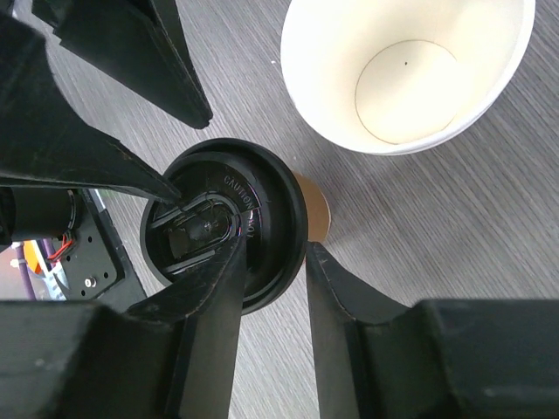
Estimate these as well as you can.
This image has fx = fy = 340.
**Question:** Estimate the distance between the camera and point (369, 115).
1: 21.2 centimetres 2: 190.2 centimetres 3: 44.0 centimetres 4: 91.5 centimetres
**Answer:** 1

**Question:** Estimate the distance between the camera and point (491, 314).
1: 5.1 centimetres 2: 3.4 centimetres
**Answer:** 2

**Question:** Estimate the distance between the camera and point (148, 24).
1: 56.8 centimetres 2: 32.5 centimetres 3: 18.7 centimetres 4: 10.7 centimetres
**Answer:** 4

**Question:** Estimate the distance between the camera and point (344, 43).
1: 4.0 centimetres 2: 18.0 centimetres 3: 1.9 centimetres 4: 8.4 centimetres
**Answer:** 2

**Question:** Estimate the distance between the camera and point (436, 213).
1: 56.9 centimetres 2: 35.1 centimetres 3: 92.2 centimetres 4: 21.6 centimetres
**Answer:** 4

